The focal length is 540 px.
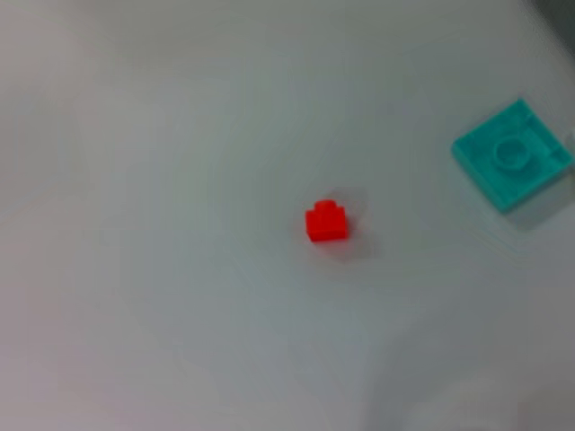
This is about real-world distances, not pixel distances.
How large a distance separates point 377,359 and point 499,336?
46 millimetres

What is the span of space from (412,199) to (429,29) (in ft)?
0.259

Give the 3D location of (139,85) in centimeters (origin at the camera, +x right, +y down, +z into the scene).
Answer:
(-7.1, -6.1, 25.5)

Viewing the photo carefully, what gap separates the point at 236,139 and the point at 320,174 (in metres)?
0.041

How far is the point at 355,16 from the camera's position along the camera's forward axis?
0.249 m

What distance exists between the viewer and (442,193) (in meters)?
0.222

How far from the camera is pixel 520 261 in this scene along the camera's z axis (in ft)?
0.691

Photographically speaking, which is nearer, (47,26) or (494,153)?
(494,153)

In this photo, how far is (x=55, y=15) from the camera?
0.895ft

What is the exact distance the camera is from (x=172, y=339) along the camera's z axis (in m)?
0.222

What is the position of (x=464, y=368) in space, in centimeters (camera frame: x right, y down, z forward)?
(6.4, 5.6, 20.4)

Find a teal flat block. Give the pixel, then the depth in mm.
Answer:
[512, 155], 215 mm

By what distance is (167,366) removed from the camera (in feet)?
0.719

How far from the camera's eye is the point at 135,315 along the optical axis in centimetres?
22.7

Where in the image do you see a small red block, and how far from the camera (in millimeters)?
[325,222], 215 millimeters

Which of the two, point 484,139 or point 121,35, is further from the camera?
point 121,35

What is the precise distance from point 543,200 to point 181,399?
162 mm

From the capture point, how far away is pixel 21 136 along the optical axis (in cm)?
25.7
